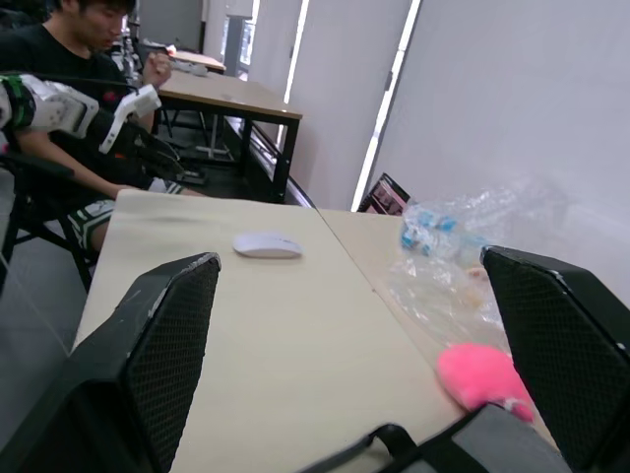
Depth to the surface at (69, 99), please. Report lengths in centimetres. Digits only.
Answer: 47.9
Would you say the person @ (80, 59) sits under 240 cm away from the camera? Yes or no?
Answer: yes
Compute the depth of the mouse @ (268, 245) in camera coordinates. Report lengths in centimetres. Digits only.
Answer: 61.1
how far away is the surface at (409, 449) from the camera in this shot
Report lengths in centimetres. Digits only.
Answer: 31.3
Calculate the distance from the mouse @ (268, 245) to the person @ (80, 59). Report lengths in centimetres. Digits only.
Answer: 83.2
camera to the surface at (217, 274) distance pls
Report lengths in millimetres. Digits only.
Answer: 107
